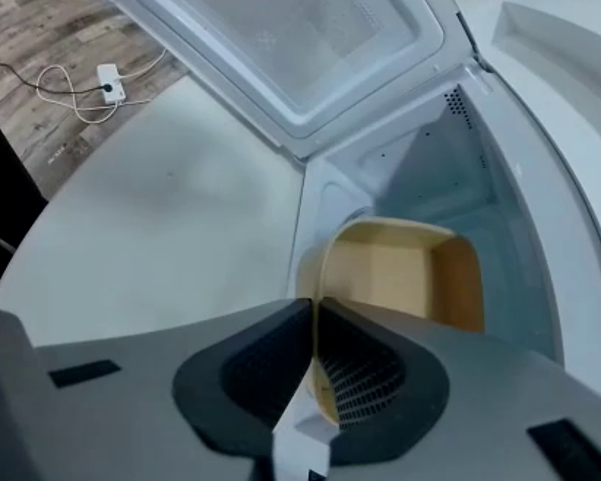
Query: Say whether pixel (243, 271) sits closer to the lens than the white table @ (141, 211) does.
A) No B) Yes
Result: A)
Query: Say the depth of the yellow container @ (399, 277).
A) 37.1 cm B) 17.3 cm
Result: B)
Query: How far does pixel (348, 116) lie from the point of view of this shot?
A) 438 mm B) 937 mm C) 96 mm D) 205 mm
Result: D)
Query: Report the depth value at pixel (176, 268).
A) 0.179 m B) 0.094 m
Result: A)
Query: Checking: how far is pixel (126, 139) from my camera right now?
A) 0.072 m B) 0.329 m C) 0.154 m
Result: C)
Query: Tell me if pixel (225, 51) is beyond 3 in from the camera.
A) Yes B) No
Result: A)
